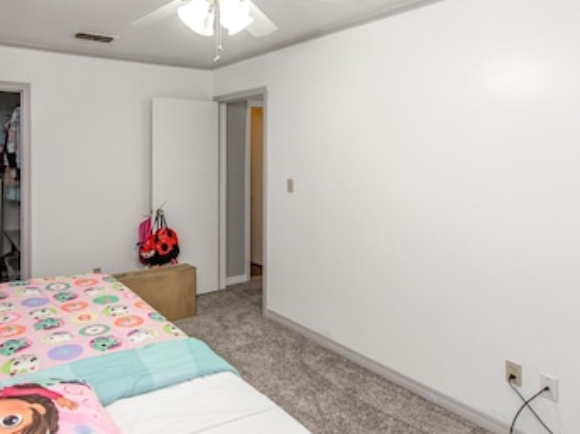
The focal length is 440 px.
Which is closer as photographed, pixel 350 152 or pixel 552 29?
pixel 552 29

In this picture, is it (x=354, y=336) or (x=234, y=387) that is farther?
(x=354, y=336)

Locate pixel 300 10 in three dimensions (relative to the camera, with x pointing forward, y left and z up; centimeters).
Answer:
(281, -5, 133)

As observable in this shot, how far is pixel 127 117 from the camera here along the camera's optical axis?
3.98 m

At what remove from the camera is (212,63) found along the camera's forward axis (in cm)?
428

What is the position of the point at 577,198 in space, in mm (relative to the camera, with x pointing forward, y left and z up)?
(2342, -1266, 103)

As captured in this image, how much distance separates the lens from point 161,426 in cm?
135

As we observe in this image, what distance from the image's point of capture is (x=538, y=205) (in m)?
2.46

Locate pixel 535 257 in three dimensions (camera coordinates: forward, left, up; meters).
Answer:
(2.49, -1.15, -0.18)

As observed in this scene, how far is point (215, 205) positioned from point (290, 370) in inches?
78.5

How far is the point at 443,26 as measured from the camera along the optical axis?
8.83 feet

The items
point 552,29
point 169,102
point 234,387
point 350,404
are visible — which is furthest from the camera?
point 169,102

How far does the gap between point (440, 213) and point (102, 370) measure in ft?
6.77

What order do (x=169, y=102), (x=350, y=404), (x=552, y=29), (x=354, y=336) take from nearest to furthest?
(x=552, y=29) < (x=350, y=404) < (x=354, y=336) < (x=169, y=102)

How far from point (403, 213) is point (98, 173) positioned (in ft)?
8.62

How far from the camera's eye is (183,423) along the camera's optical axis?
54.4 inches

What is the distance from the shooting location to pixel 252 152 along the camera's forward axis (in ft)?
17.7

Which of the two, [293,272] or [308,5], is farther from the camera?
[293,272]

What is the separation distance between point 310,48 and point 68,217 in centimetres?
253

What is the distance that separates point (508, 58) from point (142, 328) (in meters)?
2.26

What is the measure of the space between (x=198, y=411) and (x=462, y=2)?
2.47 m

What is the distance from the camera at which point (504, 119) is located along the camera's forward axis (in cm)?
252

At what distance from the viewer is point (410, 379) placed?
3.04m
